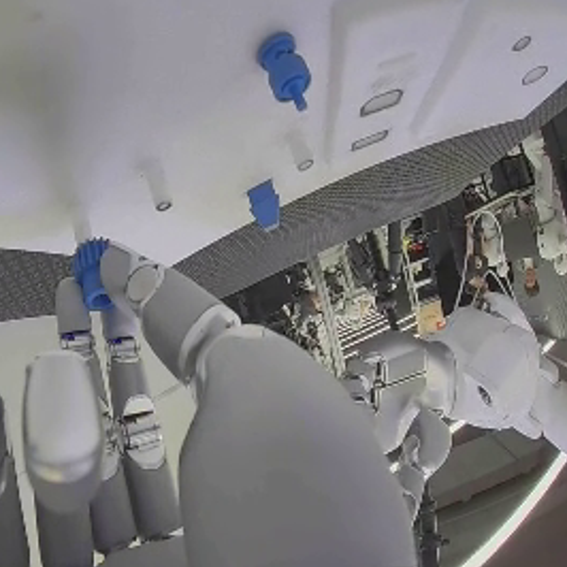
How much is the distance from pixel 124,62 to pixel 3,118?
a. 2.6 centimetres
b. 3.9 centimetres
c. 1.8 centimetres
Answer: b.
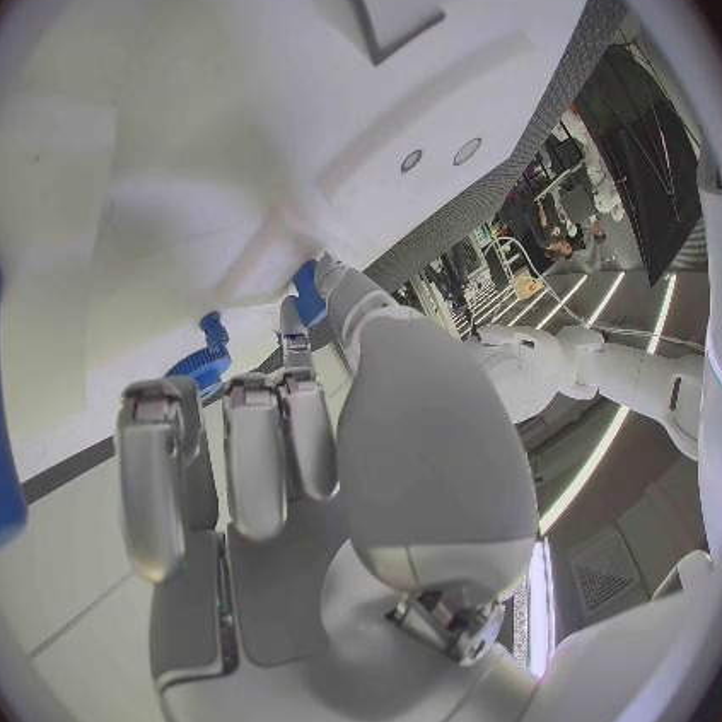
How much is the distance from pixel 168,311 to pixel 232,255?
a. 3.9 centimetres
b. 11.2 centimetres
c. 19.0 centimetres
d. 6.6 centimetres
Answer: a.
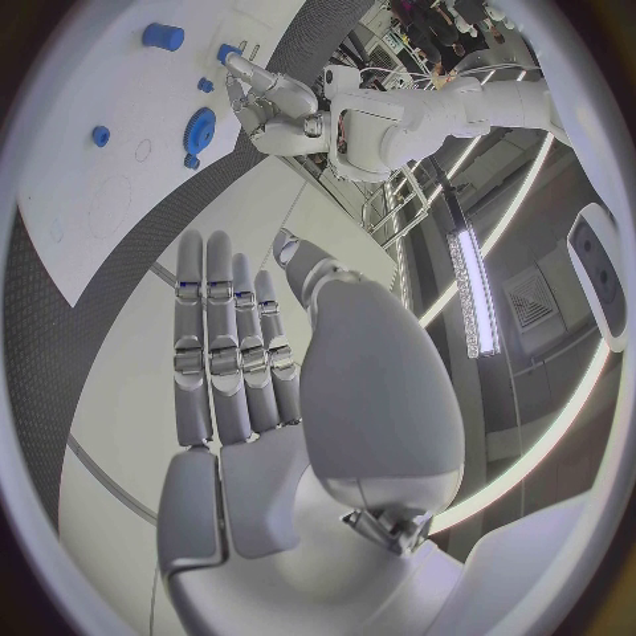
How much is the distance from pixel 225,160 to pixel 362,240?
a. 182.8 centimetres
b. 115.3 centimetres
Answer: b.
